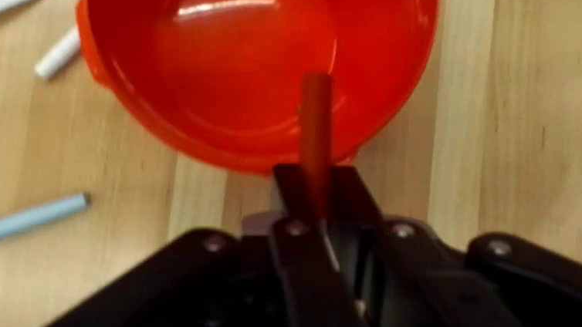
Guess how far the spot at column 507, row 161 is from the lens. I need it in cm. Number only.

32

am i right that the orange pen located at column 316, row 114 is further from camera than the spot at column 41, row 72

No.

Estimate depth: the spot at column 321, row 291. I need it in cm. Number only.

10

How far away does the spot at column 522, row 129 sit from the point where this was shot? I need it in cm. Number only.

32

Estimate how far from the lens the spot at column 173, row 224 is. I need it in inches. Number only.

11

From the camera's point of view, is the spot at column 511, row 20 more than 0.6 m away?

No.

